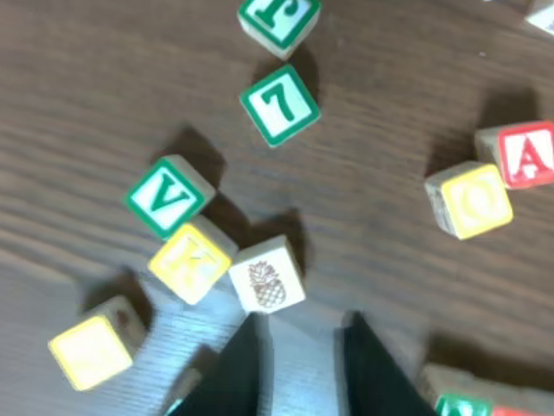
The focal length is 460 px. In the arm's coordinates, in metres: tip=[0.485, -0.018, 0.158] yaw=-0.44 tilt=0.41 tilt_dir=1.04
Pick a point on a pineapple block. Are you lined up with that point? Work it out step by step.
Pineapple block: at (265, 273)
Where the gripper would land: (285, 223)
Gap right in the image ≈ -0.010 m
Gap up in the image ≈ -0.020 m
Image right, in the arm's axes = (cos(yaw), sin(yaw)) = (cos(-0.44), sin(-0.44)) = (0.905, -0.426)
Image up, in the arm's axes = (-sin(yaw), cos(yaw)) = (0.426, 0.905)
Move = gap right * image right + gap up * image up = -0.010 * (0.905, -0.426) + (-0.020) * (0.426, 0.905) = (-0.018, -0.014) m
New position = tip + move = (0.485, -0.018) + (-0.018, -0.014) = (0.467, -0.032) m
Distance to move = sqrt((-0.018)^2 + (-0.014)^2) = 0.023 m
Lined up (within 0.02 m)? 0.023 >= 0.02, so no
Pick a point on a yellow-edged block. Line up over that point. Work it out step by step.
Yellow-edged block: at (193, 258)
Where the gripper would land: (285, 223)
Gap right in the image ≈ -0.045 m
Gap up in the image ≈ -0.012 m
Image right, in the arm's axes = (cos(yaw), sin(yaw)) = (cos(-0.44), sin(-0.44)) = (0.905, -0.426)
Image up, in the arm's axes = (-sin(yaw), cos(yaw)) = (0.426, 0.905)
Move = gap right * image right + gap up * image up = -0.045 * (0.905, -0.426) + (-0.012) * (0.426, 0.905) = (-0.046, 0.008) m
New position = tip + move = (0.485, -0.018) + (-0.046, 0.008) = (0.439, -0.010) m
Distance to move = sqrt((-0.046)^2 + 0.008^2) = 0.047 m
Lined up before the move (within 0.02 m)? 0.047 >= 0.02, so no
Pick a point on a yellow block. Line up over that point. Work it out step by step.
Yellow block: at (473, 191)
Where the gripper would land: (285, 223)
Gap right in the image ≈ 0.092 m
Gap up in the image ≈ 0.021 m
Image right, in the arm's axes = (cos(yaw), sin(yaw)) = (cos(-0.44), sin(-0.44)) = (0.905, -0.426)
Image up, in the arm's axes = (-sin(yaw), cos(yaw)) = (0.426, 0.905)
Move = gap right * image right + gap up * image up = 0.092 * (0.905, -0.426) + 0.021 * (0.426, 0.905) = (0.092, -0.020) m
New position = tip + move = (0.485, -0.018) + (0.092, -0.020) = (0.577, -0.038) m
Distance to move = sqrt(0.092^2 + (-0.020)^2) = 0.094 m
Lined up before the move (within 0.02 m)? 0.094 >= 0.02, so no
